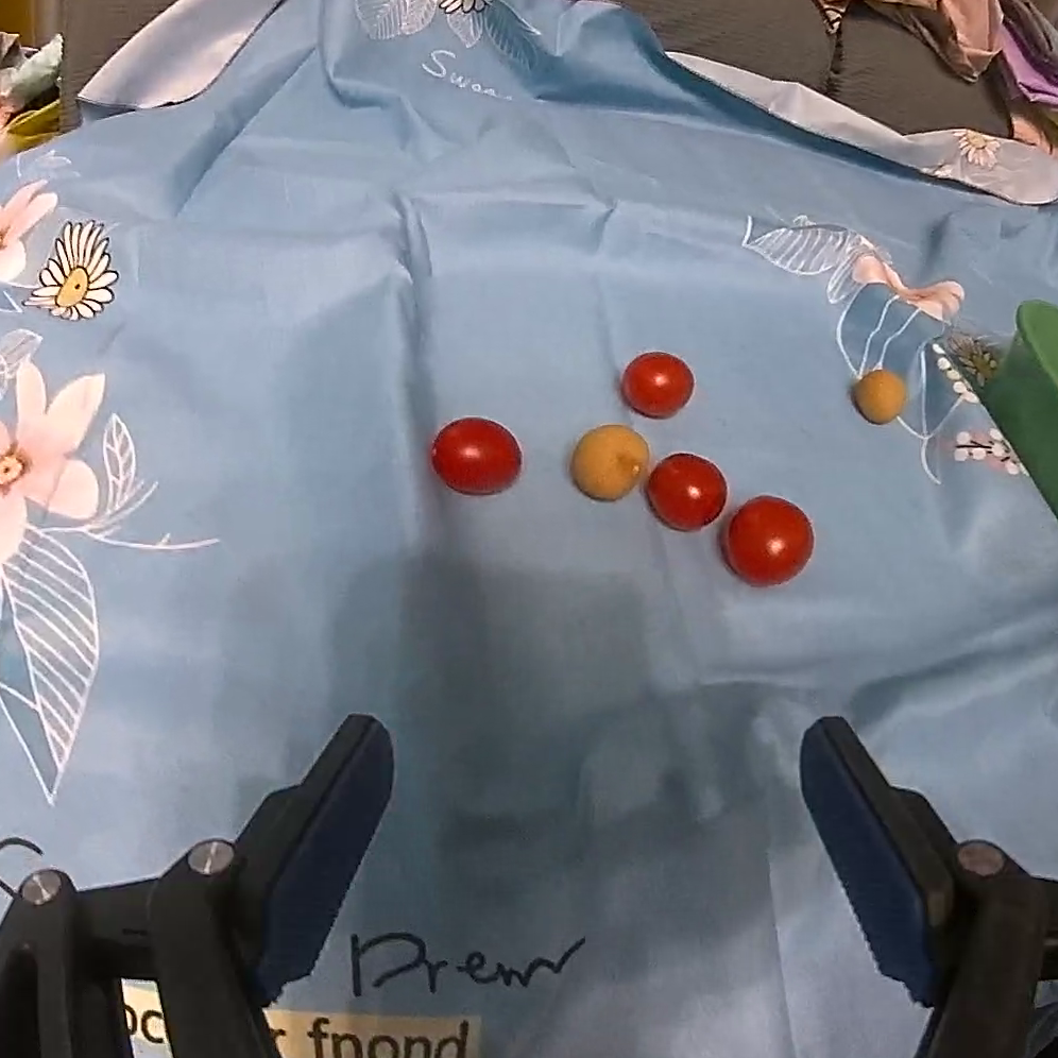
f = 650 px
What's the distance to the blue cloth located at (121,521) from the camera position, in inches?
6.8 in.

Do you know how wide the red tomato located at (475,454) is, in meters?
0.030 m.

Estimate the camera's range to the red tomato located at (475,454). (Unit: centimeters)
20.7 cm.

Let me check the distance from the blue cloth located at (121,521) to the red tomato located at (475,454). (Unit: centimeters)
12.5 cm.

